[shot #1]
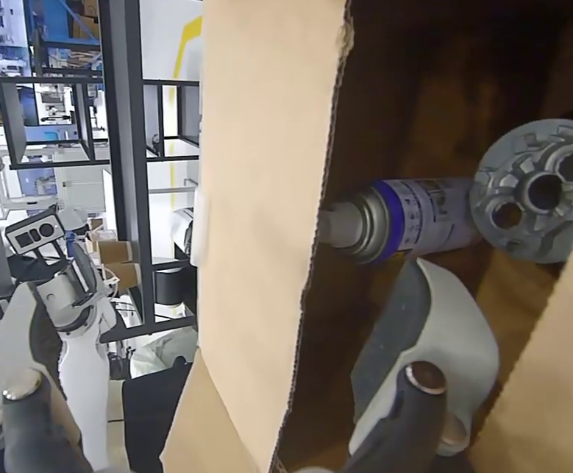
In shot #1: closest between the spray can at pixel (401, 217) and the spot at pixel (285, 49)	the spot at pixel (285, 49)
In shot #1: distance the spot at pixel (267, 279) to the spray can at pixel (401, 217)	6.9 cm
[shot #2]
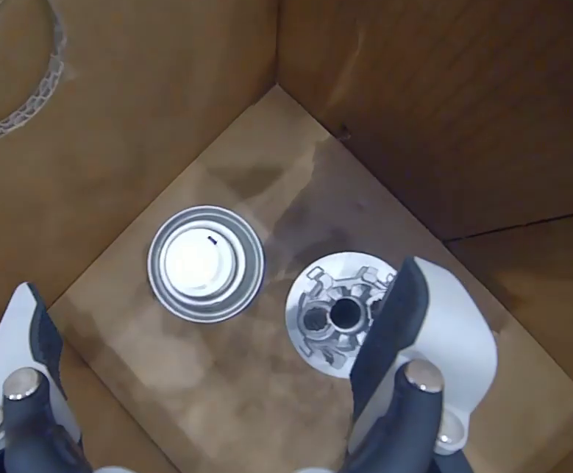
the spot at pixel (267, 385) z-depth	21.8 cm
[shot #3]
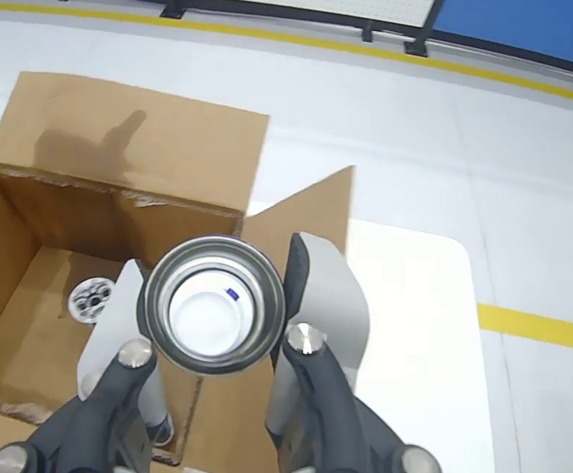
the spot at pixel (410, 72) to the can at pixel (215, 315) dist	225.9 cm
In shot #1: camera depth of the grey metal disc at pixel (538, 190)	15.3 cm
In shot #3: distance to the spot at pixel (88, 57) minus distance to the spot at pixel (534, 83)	-53.0 cm
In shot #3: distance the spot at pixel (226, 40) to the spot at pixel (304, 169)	102.7 cm
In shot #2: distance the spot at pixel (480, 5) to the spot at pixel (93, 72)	11.4 cm
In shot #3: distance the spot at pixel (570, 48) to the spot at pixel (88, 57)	269.9 cm
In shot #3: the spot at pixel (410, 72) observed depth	205.3 cm
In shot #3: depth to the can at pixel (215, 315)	9.8 cm
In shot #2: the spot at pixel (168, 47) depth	12.6 cm
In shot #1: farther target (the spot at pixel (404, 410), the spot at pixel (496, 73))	the spot at pixel (496, 73)
